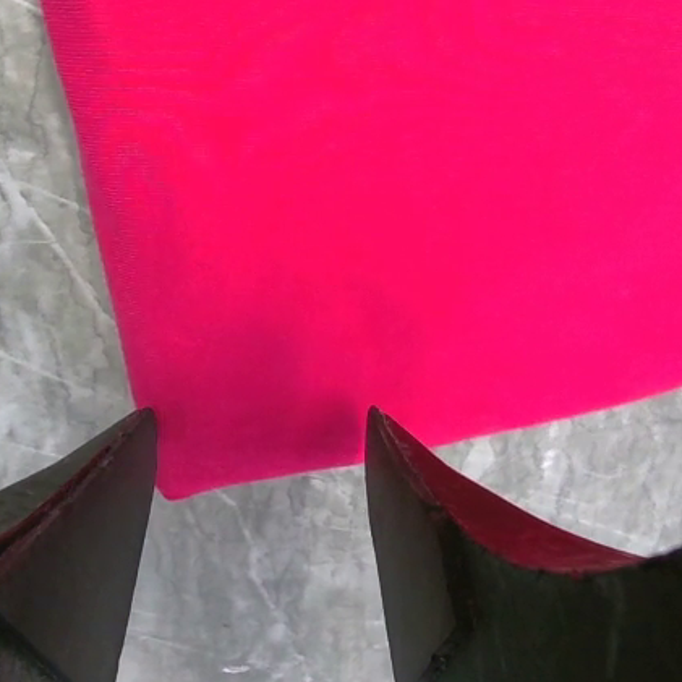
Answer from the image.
TCP to the red fabric located at (470,196) along tool axis: 5 cm
the red fabric located at (470,196) left-right relation to gripper: right
